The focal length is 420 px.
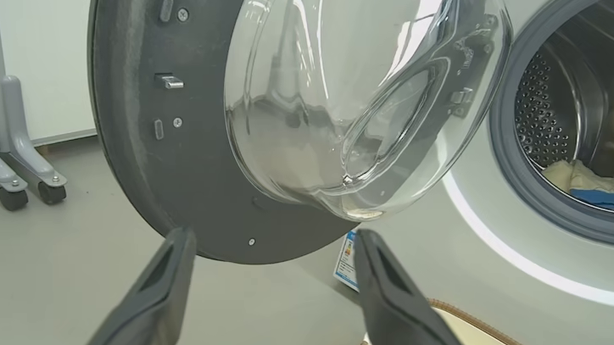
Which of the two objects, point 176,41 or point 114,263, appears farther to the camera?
point 114,263

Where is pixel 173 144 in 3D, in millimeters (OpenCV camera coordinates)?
(-97, -20, 295)

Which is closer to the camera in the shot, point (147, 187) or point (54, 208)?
point (147, 187)

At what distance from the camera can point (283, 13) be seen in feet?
0.951

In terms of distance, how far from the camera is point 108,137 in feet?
0.912

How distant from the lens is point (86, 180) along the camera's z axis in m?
0.949

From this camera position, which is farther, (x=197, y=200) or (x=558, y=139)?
(x=558, y=139)

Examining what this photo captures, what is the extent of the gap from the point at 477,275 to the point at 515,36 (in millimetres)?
337

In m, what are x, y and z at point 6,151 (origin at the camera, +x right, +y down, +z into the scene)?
(-0.684, -0.049, 0.880)

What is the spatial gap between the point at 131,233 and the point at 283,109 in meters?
0.630

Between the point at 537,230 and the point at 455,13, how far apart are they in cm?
37.1

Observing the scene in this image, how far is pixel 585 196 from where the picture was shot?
0.636 metres

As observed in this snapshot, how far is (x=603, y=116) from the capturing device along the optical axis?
0.796 meters

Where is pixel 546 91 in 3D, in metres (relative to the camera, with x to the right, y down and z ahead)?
(0.457, -0.154, 0.832)

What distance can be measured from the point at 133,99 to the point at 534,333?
24.39 inches

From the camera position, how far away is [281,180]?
356 millimetres

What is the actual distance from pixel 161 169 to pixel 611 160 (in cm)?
81.7

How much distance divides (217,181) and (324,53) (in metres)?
0.134

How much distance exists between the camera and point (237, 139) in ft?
1.086

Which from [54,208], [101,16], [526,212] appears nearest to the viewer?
[101,16]

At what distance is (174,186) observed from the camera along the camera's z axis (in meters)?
0.313

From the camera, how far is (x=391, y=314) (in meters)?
0.079

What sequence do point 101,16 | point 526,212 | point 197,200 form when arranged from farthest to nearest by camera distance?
point 526,212 → point 197,200 → point 101,16
